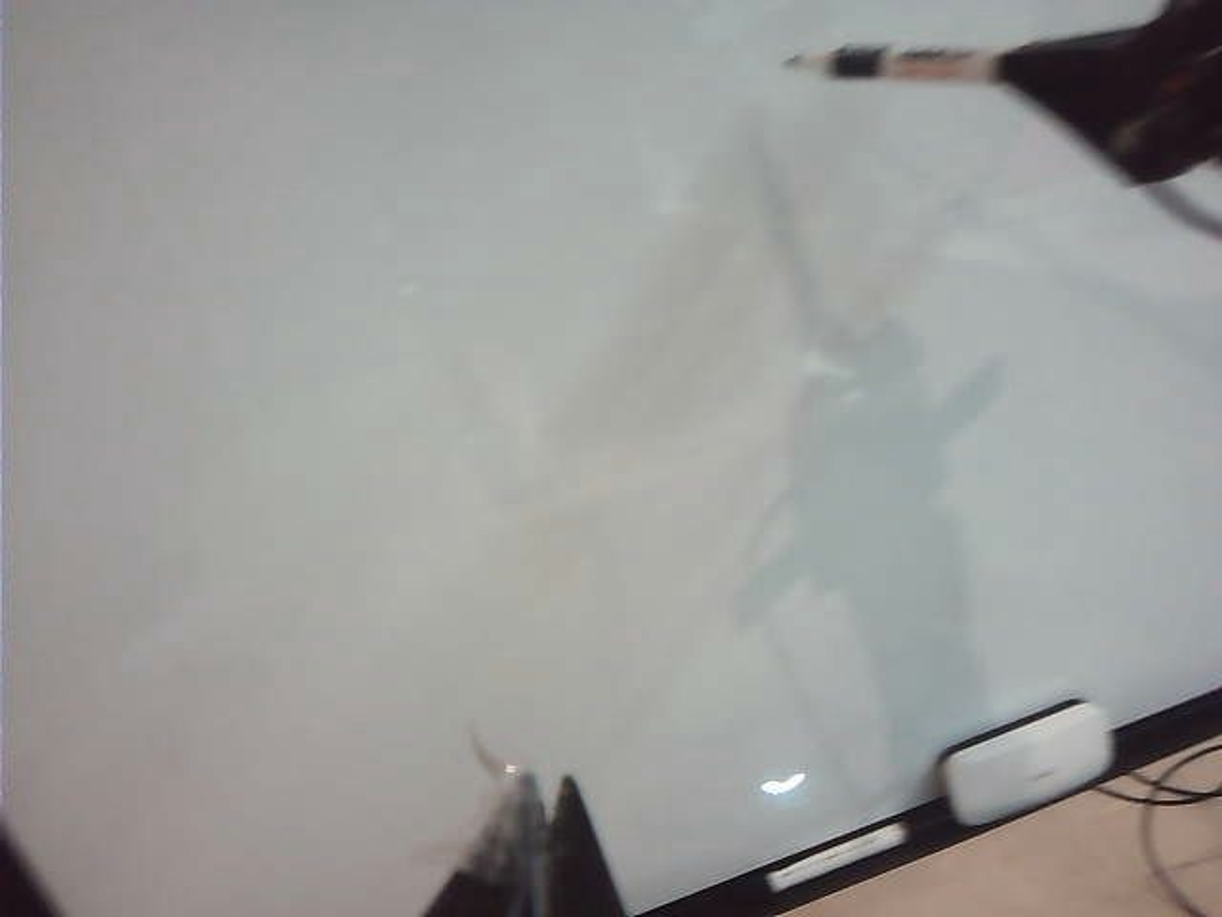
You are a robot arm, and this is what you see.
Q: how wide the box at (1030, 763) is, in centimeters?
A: 6.5 cm
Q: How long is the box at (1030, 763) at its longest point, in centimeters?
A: 14.0 cm
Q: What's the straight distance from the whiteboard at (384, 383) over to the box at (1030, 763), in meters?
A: 0.540 m
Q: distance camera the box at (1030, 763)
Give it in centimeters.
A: 65.2 cm
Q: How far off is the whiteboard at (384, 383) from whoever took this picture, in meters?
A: 0.506 m
